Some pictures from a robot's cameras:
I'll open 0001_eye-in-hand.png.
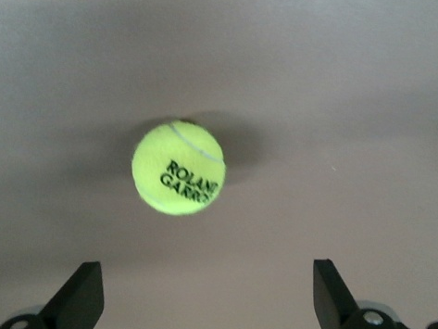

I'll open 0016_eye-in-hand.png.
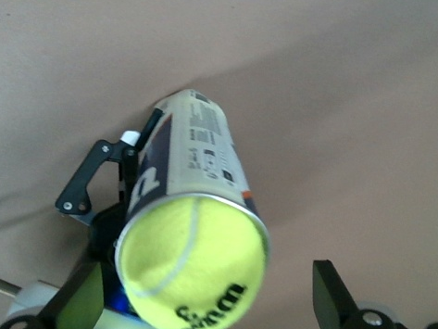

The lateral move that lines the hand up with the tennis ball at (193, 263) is 0.006m left.
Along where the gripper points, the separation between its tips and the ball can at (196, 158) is 0.036m.
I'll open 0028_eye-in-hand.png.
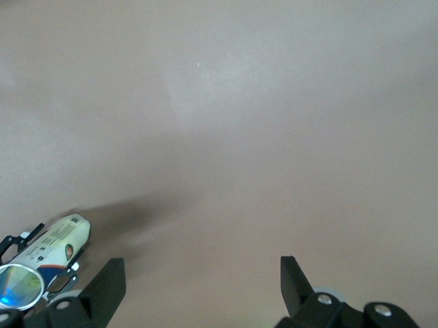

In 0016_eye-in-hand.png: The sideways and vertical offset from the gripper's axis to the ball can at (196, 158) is 0.008m left and 0.045m up.
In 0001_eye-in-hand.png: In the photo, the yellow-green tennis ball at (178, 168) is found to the left of the gripper.
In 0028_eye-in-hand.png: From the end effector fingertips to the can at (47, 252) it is 0.377m.
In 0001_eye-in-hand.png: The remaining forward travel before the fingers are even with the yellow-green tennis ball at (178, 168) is 0.078m.
